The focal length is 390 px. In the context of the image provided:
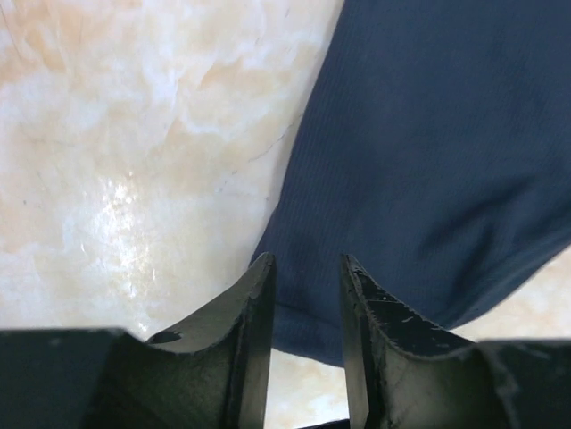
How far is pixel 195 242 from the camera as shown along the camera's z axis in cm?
18.6

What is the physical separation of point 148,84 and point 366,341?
0.153 meters

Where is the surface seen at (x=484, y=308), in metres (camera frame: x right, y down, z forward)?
(0.097, 0.046, 0.182)

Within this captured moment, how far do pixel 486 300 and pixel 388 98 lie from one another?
0.349 ft

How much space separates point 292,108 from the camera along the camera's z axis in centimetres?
17.8

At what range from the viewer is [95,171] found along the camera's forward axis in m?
0.182

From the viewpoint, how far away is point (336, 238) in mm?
179

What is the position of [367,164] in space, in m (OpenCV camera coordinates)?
(0.037, -0.023, 0.174)

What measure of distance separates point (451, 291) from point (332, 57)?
0.401 ft

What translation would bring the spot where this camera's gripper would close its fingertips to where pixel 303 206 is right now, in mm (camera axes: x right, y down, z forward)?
(0, -23, 28)

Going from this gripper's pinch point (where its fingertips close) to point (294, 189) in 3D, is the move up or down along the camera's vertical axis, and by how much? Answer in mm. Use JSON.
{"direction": "up", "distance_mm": 31}

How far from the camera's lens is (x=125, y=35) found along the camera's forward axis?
174 mm

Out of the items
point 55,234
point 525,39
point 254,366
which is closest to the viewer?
point 254,366

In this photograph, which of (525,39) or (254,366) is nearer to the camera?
(254,366)

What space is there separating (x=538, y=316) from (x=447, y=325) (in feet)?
0.169

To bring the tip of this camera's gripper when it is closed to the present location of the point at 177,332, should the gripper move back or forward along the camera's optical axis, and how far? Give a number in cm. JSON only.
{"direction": "back", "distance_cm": 7.3}

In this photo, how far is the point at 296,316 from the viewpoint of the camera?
0.603 feet

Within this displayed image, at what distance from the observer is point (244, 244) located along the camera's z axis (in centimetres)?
18.5

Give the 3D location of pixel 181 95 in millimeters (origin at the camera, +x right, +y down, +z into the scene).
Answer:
(-47, -54, 177)

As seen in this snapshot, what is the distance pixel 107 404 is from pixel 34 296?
0.619ft

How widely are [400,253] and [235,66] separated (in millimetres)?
115

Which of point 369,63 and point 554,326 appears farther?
point 554,326

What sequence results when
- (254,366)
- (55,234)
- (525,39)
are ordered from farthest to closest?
(55,234) → (525,39) → (254,366)

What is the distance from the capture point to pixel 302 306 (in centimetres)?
18.3

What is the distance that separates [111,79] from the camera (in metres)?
0.177

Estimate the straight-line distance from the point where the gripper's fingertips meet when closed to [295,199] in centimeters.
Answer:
3.9

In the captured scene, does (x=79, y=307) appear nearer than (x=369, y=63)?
No
